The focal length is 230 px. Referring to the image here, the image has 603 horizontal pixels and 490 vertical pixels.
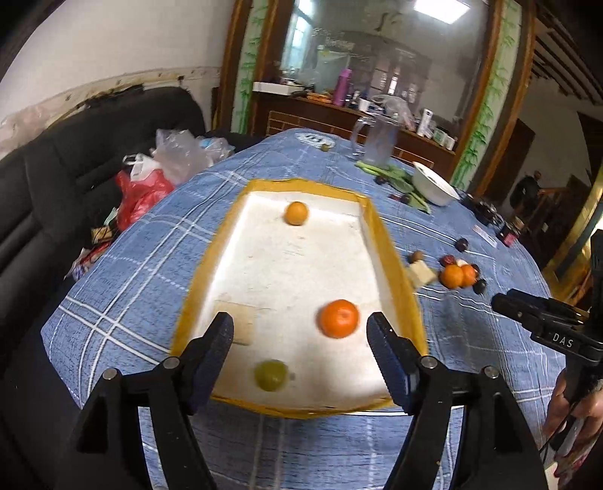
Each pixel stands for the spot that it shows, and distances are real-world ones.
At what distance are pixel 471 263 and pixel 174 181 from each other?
827mm

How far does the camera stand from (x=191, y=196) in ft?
1.016

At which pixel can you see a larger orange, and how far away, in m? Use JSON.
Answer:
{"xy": [338, 318], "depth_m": 0.193}

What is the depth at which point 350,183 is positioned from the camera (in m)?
0.466

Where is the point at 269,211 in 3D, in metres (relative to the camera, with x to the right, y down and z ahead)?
(-0.045, -0.062, 0.330)

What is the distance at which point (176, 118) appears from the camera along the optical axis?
91.3 centimetres

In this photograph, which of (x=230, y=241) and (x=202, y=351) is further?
(x=230, y=241)

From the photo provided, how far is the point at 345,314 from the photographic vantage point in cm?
19.5

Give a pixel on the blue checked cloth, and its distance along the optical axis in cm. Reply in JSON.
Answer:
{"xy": [158, 241], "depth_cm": 23.0}

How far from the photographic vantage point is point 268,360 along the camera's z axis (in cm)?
16.5

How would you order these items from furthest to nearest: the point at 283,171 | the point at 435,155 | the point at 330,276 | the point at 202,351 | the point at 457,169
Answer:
the point at 457,169 → the point at 435,155 → the point at 283,171 → the point at 330,276 → the point at 202,351

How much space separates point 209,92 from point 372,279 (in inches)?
68.33

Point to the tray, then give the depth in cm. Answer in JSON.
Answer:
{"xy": [388, 264], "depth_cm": 25.2}

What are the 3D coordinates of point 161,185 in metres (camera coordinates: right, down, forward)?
(-0.411, -0.204, 0.580)

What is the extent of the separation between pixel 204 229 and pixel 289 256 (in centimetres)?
11.0

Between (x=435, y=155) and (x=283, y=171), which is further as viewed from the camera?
(x=435, y=155)

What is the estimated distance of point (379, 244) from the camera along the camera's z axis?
0.918ft

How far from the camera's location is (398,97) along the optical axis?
0.976 m

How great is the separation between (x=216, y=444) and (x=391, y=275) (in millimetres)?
229

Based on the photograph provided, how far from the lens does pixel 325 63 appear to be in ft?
3.413

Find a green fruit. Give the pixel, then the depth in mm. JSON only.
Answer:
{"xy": [271, 375], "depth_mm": 155}

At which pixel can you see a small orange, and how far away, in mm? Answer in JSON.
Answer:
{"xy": [296, 213], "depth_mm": 303}
